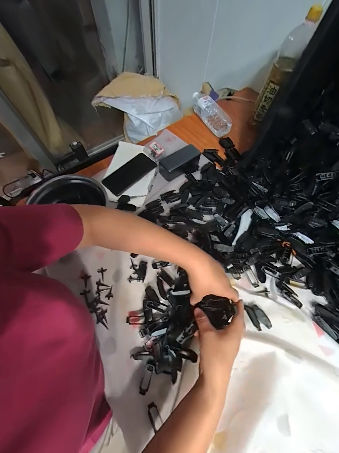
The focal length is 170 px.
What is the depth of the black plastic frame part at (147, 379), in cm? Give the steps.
Edges: (150, 364), (141, 395)
Actual size ≈ 6.3 cm
Size in pixels = sqrt((150 - 141)^2 + (395 - 364)^2) = 32 px
Distance = focal length * actual size / size in pixels = 170 * 6.3 / 32 = 33.5 cm
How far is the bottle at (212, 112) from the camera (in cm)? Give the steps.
Edges: (193, 94), (228, 133)
Actual size ≈ 19.4 cm
Size in pixels = sqrt((228 - 193)^2 + (133 - 94)^2) = 52 px
Distance = focal length * actual size / size in pixels = 170 * 19.4 / 52 = 63.4 cm
